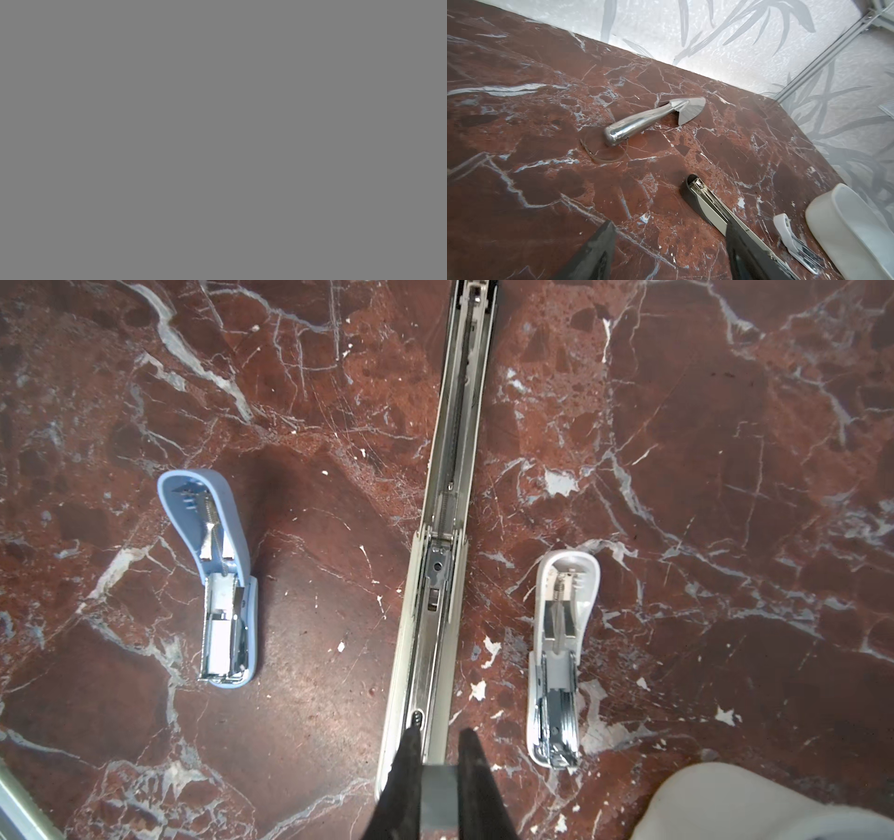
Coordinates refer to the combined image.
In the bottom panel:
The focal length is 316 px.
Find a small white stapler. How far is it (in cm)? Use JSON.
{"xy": [560, 657], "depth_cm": 16.8}
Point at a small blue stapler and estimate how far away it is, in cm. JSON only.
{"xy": [218, 575], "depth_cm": 17.1}
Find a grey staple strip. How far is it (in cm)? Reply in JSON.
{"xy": [438, 785], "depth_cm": 7.8}
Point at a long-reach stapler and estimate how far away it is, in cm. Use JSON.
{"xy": [449, 523], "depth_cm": 16.4}
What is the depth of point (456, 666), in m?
0.182
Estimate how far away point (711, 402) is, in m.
0.194
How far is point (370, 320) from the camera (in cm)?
19.8
